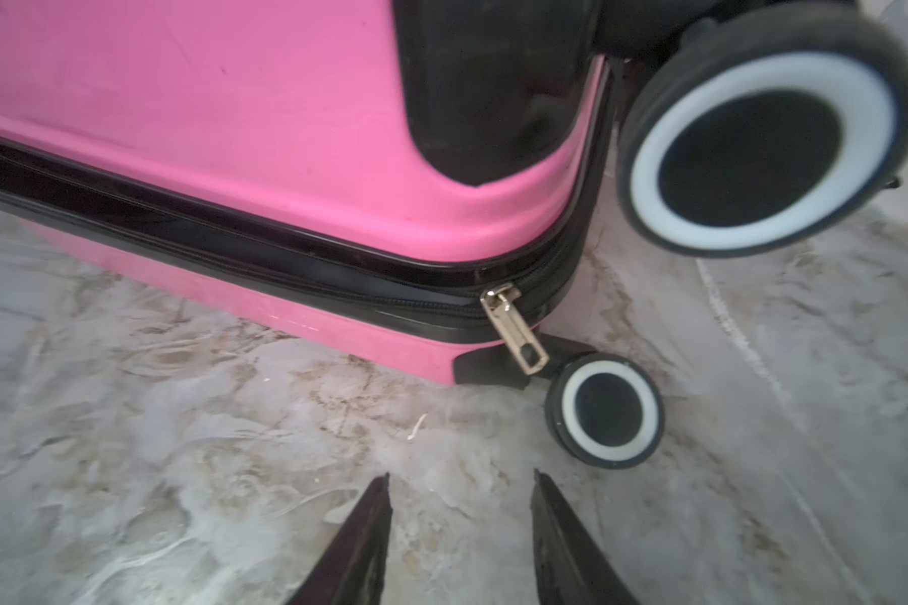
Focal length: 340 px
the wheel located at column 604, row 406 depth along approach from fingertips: 2.9 inches.
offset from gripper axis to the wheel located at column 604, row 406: 2.9 inches to the right; 1.5 inches down.
